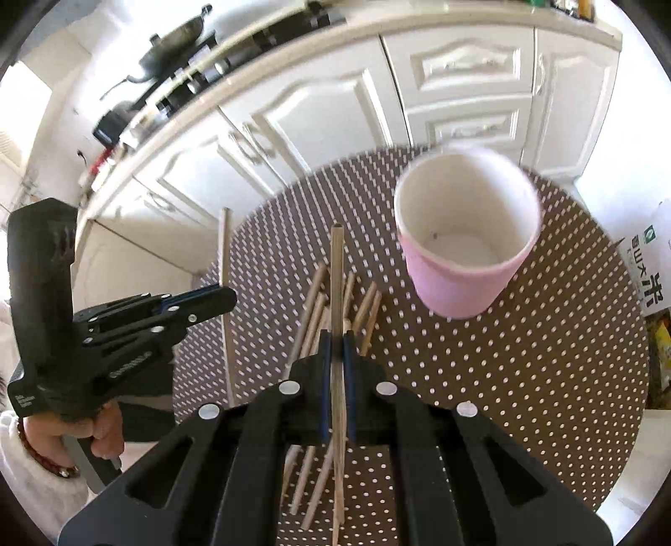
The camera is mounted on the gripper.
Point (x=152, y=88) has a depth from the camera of 471 mm.
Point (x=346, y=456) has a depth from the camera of 182 mm.
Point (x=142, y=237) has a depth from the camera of 916 mm.
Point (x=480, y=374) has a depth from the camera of 171 mm.
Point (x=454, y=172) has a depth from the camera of 135 mm.
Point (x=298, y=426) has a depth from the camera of 64 mm.
